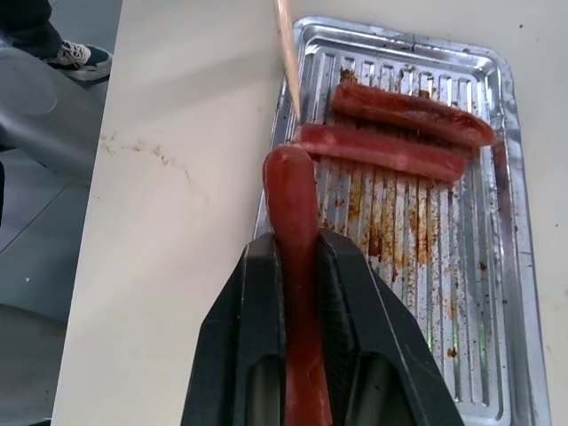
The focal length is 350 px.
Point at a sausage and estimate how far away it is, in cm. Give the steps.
Position in the image: (359, 101)
Endpoints: (334, 93), (495, 135)
Size in the image = sqrt((495 - 334)^2 + (135 - 93)^2) = 166 px
Real size ≈ 9.5 cm
Depth = focal length * real size / size in the image = 350 * 9.5 / 166 = 20.0 cm
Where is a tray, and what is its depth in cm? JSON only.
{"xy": [450, 248], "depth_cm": 19.2}
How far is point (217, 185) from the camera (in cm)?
19.6
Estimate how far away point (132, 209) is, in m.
0.18
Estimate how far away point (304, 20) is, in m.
0.22
